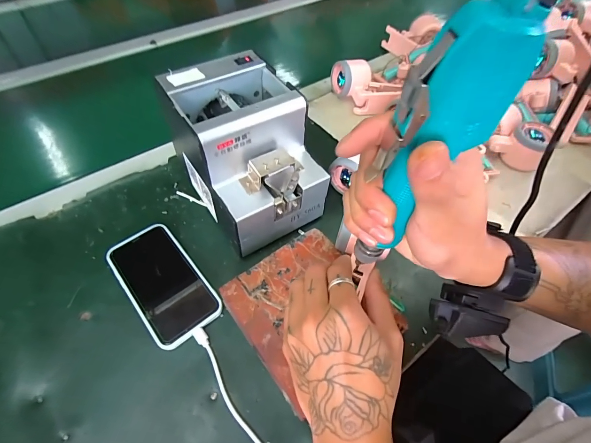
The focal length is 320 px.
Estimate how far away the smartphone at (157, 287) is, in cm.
36.2
